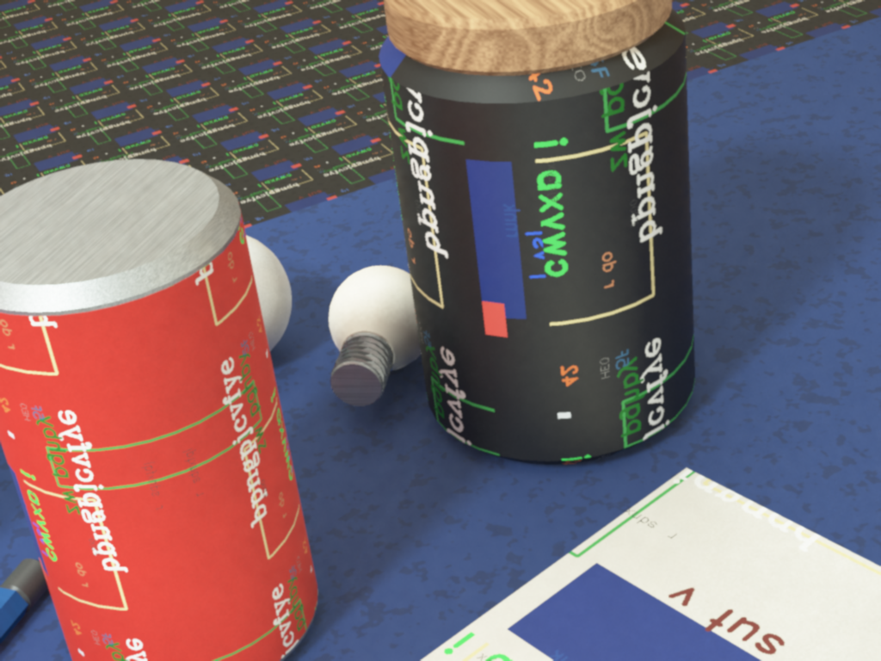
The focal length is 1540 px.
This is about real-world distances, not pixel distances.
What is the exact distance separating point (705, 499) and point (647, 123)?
10.7 centimetres

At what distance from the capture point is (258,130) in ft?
9.260

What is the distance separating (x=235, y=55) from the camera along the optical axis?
3.150 m

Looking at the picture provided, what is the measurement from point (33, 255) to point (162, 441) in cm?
4.9

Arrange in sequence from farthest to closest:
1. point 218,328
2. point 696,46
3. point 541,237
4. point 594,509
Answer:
1. point 696,46
2. point 594,509
3. point 541,237
4. point 218,328

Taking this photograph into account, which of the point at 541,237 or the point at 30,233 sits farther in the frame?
the point at 541,237

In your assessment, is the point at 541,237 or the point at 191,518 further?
the point at 541,237

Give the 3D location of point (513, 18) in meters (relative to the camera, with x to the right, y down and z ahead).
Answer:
(0.018, -0.076, 0.375)

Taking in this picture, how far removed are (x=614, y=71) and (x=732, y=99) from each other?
27.4 centimetres

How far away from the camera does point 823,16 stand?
297.7 centimetres

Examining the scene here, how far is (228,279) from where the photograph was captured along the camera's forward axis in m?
0.337

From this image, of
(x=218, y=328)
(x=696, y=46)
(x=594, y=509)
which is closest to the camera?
(x=218, y=328)

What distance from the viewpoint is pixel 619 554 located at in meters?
0.412

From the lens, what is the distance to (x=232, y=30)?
10.741 feet

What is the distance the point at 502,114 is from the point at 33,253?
0.397 ft

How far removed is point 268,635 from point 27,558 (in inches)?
3.81

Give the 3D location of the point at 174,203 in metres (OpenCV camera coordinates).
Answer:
(-0.060, -0.028, 0.344)

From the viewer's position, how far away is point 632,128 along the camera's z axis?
39.2cm

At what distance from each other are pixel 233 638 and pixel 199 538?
0.033 metres

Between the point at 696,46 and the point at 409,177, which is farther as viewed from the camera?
the point at 696,46

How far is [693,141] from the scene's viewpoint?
0.615m

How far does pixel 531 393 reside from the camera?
0.428 meters

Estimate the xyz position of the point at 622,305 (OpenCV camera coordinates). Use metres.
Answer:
(0.049, -0.007, 0.417)
